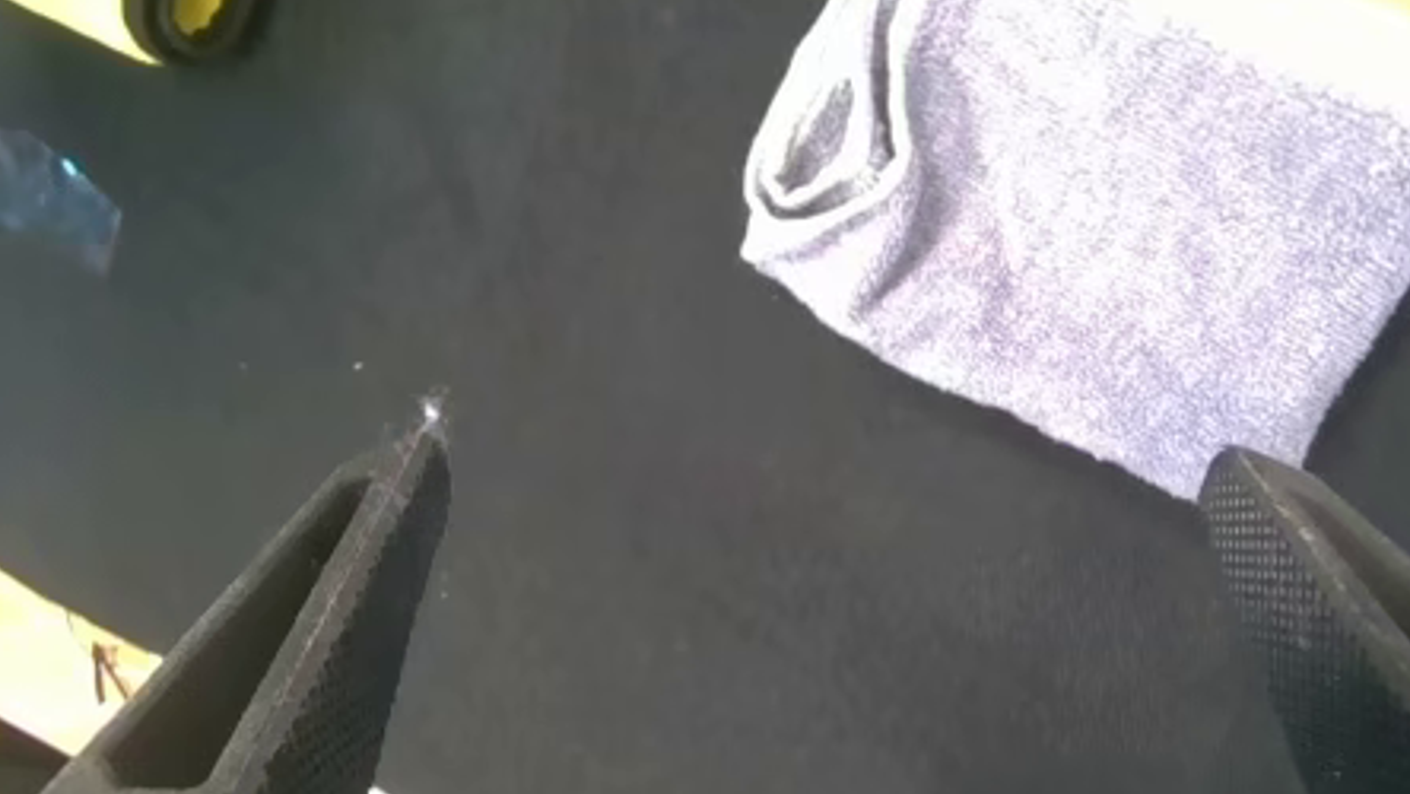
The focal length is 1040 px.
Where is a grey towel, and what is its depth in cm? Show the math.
Location: (1109, 179)
Edge pixels: (809, 36), (1396, 302)
Span in pixels = √((1396 - 809)² + (302 - 36)²) = 644 px
True span ≈ 15.9 cm
Depth = focal length × true span / span in pixels = 1040 × 15.9 / 644 = 25.7 cm
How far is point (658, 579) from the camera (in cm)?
34.7
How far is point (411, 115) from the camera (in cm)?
33.7
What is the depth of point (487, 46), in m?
0.33
